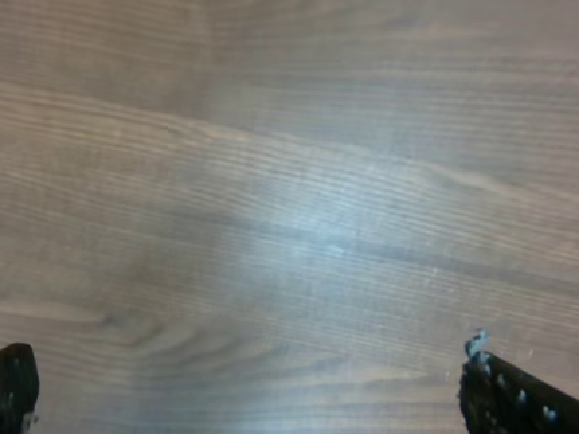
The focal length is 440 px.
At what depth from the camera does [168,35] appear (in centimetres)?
34.5

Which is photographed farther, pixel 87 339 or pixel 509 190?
pixel 509 190

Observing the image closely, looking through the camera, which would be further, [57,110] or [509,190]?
[509,190]

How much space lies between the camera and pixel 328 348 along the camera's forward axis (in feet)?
1.11

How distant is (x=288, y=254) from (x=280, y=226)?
23 millimetres

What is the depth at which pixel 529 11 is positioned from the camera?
1.248 ft

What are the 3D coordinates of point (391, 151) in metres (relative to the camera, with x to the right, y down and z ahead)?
(0.081, -0.053, 0.357)

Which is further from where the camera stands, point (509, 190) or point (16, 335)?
point (509, 190)

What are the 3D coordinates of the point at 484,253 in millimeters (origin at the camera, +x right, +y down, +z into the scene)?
(154, 29, 359)

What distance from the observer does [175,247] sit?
13.07 inches

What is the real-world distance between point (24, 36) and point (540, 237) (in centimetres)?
44.5

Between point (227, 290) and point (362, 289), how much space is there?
0.10 meters

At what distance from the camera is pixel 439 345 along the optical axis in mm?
349

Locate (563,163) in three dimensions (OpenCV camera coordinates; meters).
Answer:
(0.223, -0.044, 0.372)

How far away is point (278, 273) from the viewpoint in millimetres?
339

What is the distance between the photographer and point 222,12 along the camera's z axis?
35.2cm

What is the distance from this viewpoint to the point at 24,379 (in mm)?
87

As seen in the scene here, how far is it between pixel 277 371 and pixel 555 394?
0.913 ft

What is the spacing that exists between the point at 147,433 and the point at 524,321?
0.30 meters

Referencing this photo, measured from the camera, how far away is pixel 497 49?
0.37 m

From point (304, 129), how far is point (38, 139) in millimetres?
210
